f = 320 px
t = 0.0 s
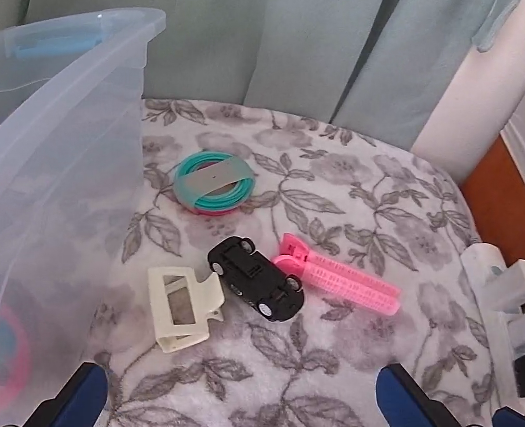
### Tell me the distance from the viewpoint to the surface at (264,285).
about 212 mm

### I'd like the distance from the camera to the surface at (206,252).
about 247 mm

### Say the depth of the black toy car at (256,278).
about 215 mm

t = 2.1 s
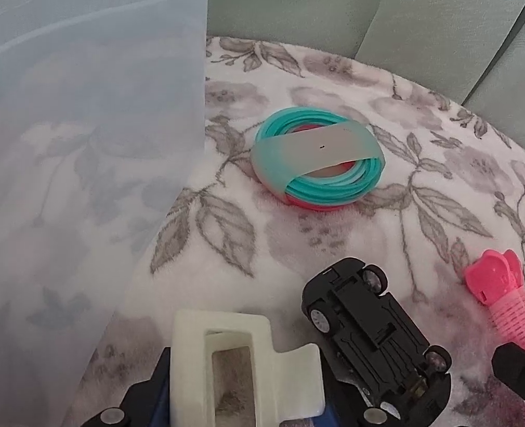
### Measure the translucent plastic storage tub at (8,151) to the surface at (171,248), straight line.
about 102 mm

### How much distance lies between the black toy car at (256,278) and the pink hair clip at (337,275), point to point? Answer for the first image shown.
about 61 mm

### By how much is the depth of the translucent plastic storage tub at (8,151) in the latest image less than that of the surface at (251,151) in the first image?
296 mm

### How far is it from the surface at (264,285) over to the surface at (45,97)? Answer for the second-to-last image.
about 172 mm

